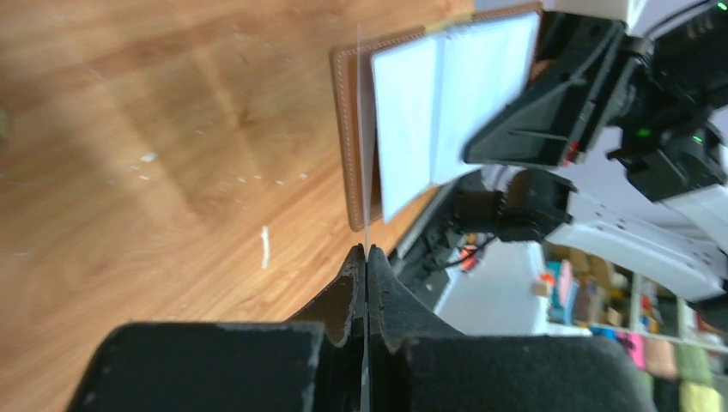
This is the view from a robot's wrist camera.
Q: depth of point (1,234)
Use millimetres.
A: Roughly 179 mm.
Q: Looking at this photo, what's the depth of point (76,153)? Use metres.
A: About 0.202 m from the camera.
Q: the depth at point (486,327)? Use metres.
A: Maybe 0.647 m.
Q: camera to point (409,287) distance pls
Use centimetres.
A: Close to 46.0 cm.
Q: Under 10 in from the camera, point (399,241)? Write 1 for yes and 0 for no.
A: 0
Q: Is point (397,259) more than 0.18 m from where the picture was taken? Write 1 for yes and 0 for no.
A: 1
